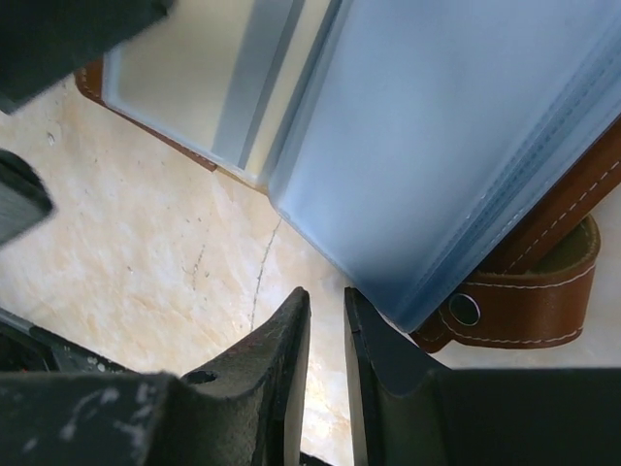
### the depth at the surface at column 434, row 54?
A: 3.5 in B: 1.6 in C: 0.7 in
A: 3.5 in

### Quick one: depth of the surface at column 352, row 249?
A: 10.5 in B: 4.9 in
B: 4.9 in

### Is it the case that the surface at column 478, row 449 is closer to the camera than the surface at column 441, row 46?
A: No B: Yes
B: Yes

### ok so the surface at column 250, row 329 and the surface at column 537, row 165, which one is further away from the camera in this shot
A: the surface at column 537, row 165 B: the surface at column 250, row 329
B: the surface at column 250, row 329

